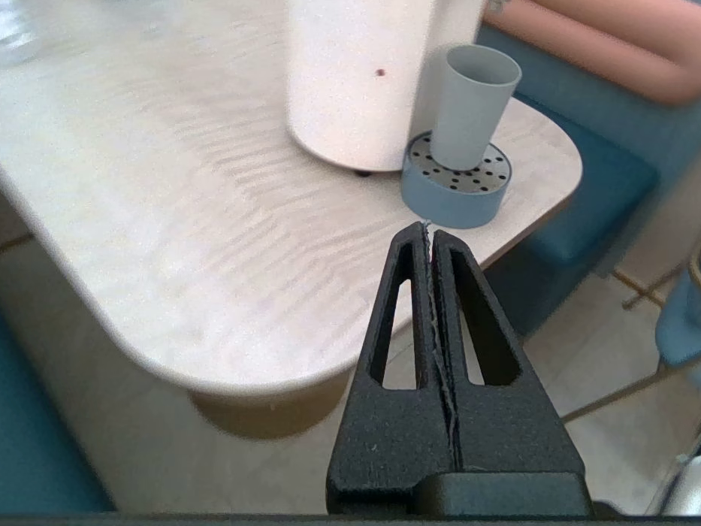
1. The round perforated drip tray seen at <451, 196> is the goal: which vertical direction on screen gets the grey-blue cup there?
down
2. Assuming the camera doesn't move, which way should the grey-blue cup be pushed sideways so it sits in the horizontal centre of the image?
left
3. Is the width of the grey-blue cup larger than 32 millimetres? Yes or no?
yes
